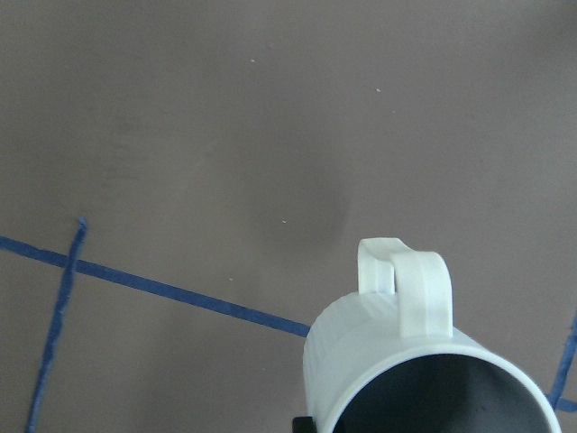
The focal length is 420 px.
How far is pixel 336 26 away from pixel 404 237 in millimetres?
170

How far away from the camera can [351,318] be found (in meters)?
0.194

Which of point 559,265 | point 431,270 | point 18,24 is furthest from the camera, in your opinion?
point 559,265

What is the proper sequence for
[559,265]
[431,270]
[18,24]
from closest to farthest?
[431,270]
[18,24]
[559,265]

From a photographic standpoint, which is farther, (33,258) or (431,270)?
(33,258)

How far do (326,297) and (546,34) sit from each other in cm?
26.7

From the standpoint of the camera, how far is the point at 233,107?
320 millimetres

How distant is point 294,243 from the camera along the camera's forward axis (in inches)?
12.95

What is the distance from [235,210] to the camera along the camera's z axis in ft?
1.068

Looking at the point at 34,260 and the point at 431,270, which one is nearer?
the point at 431,270

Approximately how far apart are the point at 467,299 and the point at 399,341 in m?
0.207

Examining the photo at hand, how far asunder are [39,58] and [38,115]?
4.2cm

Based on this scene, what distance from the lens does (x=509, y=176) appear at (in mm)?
332

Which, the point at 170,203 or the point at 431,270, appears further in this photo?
the point at 170,203

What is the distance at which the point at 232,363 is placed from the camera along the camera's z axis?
0.333m

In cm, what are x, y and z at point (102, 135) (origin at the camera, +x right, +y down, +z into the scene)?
(-14.1, -6.3, 31.8)

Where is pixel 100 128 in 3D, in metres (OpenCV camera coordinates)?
(-0.143, -0.068, 0.317)

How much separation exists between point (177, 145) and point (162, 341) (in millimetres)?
153

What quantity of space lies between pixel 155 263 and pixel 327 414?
21.6cm

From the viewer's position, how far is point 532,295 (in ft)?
1.111

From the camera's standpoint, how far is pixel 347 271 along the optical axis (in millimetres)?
332

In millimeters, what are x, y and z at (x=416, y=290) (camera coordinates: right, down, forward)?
(47, 26, 154)

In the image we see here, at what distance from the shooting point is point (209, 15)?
0.314m
